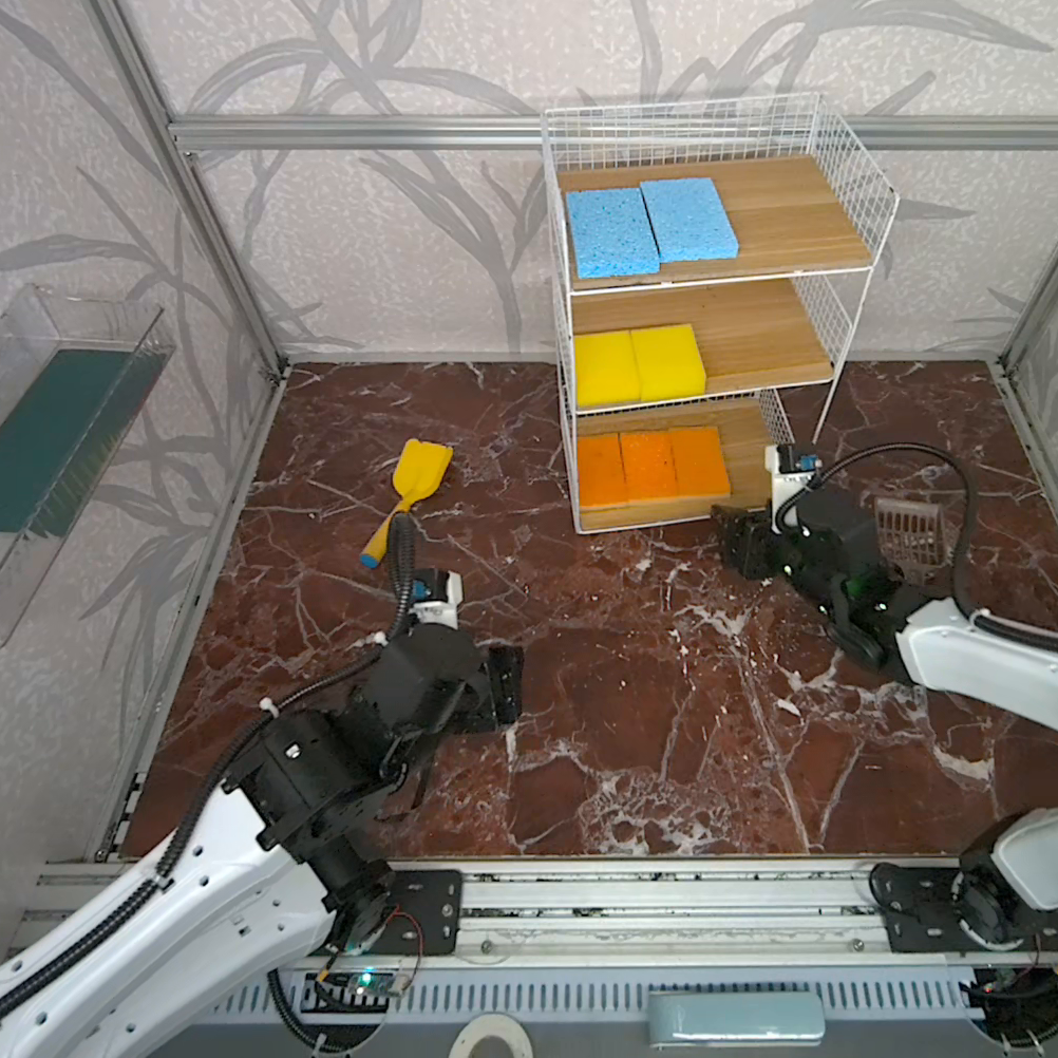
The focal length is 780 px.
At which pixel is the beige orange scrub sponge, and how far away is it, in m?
(612, 467), 1.068 m
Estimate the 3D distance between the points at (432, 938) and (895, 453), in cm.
83.4
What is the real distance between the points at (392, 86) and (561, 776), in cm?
82.5
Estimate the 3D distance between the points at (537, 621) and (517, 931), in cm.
32.4
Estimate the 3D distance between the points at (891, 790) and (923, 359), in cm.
68.8
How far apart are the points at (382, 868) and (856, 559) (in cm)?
48.9
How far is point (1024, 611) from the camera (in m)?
0.959
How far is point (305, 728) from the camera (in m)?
0.538
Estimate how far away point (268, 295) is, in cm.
117.5
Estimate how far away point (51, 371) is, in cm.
78.9
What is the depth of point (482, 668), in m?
0.668
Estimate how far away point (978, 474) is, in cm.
109.9
